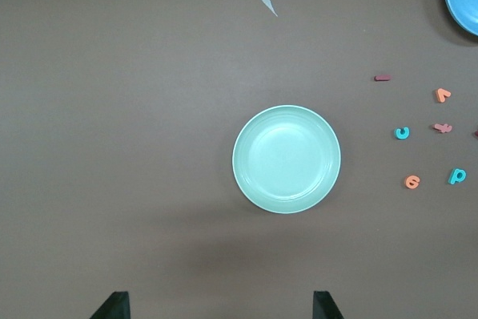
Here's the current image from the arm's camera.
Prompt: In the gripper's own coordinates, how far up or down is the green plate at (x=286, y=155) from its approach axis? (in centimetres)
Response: It's 7.3 cm up.

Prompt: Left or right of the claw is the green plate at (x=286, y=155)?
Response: I'd say right.

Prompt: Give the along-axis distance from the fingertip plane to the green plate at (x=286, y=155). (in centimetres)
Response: Still 42.7 cm.

